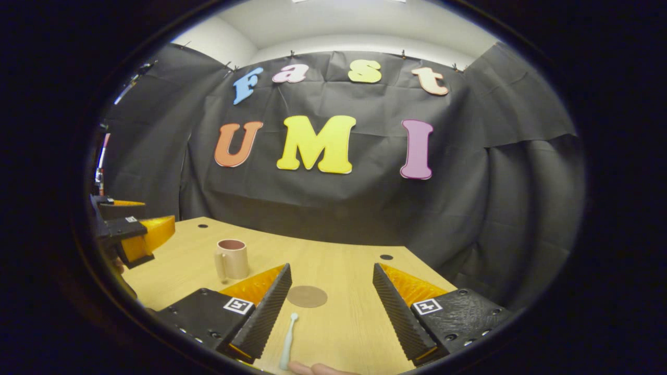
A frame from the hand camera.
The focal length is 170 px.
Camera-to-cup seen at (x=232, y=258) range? About 0.306 m
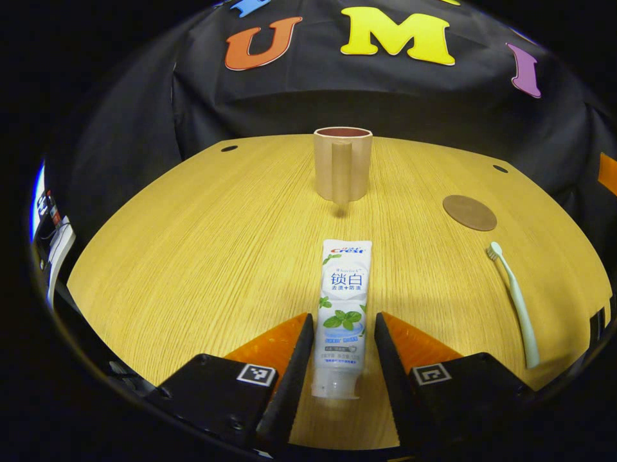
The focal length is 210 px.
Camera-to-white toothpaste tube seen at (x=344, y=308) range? About 0.135 m
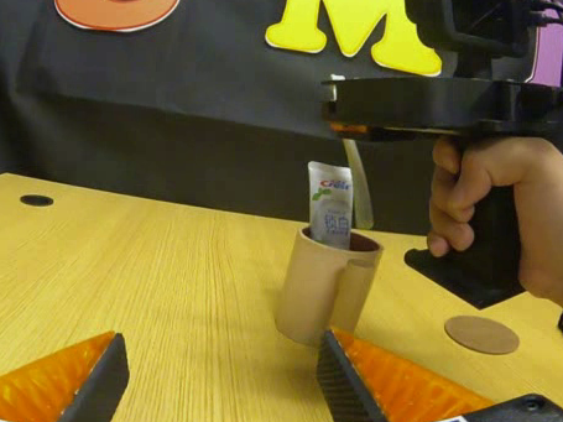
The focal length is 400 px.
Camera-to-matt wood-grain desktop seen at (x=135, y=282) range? About 0.347 m
